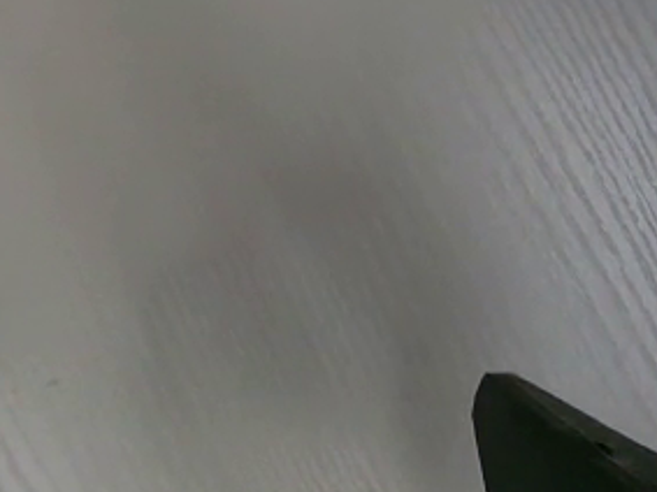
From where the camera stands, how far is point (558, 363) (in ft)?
0.705

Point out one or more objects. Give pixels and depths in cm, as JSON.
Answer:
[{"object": "table", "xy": [184, 52], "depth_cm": 21.5}]

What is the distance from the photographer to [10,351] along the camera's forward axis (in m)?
0.227

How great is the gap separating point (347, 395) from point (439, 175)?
0.057 m

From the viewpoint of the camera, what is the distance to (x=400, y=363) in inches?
8.59

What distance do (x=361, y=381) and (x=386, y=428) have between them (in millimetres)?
13

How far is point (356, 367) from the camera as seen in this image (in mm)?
219

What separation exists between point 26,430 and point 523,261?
0.430 ft

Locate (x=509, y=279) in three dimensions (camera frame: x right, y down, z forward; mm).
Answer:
(41, 8, 214)

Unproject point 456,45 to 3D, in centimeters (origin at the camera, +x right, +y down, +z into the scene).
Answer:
(2.8, -4.5, 21.0)

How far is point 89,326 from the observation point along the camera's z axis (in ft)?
0.736

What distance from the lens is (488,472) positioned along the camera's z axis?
0.146 m

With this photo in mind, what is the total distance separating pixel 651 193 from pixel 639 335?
32mm

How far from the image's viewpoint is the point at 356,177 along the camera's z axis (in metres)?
0.215

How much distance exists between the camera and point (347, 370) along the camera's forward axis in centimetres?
22.0
